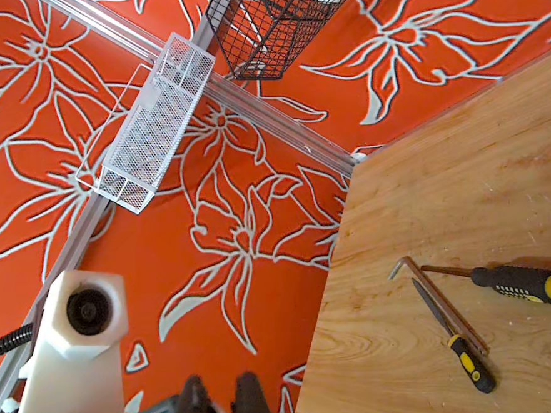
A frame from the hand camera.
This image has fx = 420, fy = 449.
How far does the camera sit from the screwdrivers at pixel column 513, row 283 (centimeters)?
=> About 43.3 centimeters
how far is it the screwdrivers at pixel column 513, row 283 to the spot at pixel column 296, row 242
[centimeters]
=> About 45.7 centimeters
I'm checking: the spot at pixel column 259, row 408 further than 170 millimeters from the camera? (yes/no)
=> No
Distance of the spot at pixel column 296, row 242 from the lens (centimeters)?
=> About 85.3 centimeters
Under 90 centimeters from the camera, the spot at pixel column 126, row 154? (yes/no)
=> Yes
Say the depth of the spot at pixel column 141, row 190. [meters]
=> About 0.656 meters
